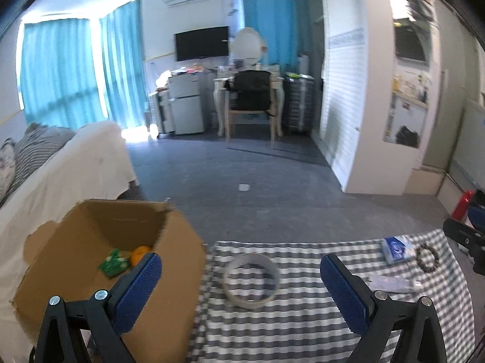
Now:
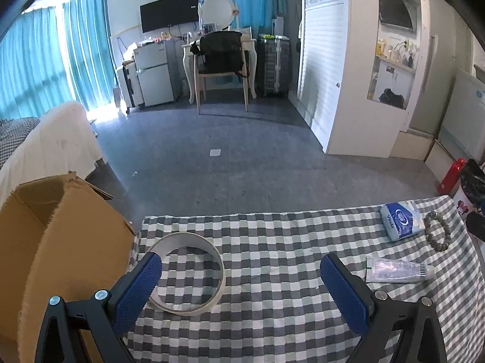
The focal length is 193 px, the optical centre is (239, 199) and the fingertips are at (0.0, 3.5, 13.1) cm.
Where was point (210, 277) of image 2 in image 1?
[267, 283]
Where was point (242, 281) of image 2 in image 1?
[289, 285]
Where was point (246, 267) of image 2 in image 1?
[291, 277]
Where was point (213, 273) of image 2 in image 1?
[269, 280]
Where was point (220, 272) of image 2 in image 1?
[274, 280]
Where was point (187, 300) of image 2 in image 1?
[250, 298]
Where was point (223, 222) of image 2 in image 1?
[276, 248]
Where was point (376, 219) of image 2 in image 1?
[377, 249]
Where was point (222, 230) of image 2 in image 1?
[275, 253]
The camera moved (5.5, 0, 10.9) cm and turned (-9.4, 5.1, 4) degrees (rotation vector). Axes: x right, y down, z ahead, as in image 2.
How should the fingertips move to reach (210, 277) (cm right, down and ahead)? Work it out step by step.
Same point in image 1: (267, 283)
Lens distortion: too large to triangulate
Estimated depth: about 18.7 cm
Right of the camera: about -3.0 cm
Down from the camera: about 8.1 cm
From the fingertips = (right, down, depth) - fingertips = (-3.0, 8.1, 18.7) - (0.0, 3.5, 13.1) = (-3.0, 4.6, 5.6) cm
Is that point where the fingertips would close? no
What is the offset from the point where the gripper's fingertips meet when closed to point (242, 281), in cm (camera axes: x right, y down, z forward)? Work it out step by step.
Same point in image 1: (289, 285)
Lens distortion: too large to triangulate
Estimated depth: about 18.3 cm
Right of the camera: about 0.3 cm
Down from the camera: about 8.2 cm
From the fingertips = (right, down, depth) - fingertips = (0.3, 8.2, 18.3) - (0.0, 3.5, 13.1) = (0.3, 4.7, 5.2) cm
Is that point where the fingertips would close? no
